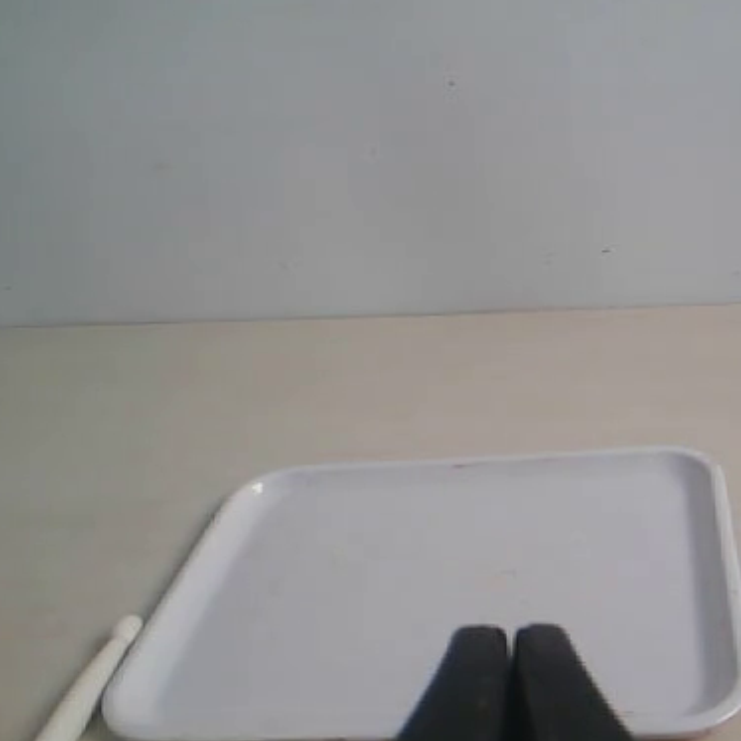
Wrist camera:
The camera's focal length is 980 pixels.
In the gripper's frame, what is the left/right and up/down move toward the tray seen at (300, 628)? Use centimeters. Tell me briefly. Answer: You'd move 8.8 centimetres left and 16.4 centimetres down.
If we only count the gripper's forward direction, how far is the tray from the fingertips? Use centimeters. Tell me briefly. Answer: Still 27.8 centimetres.
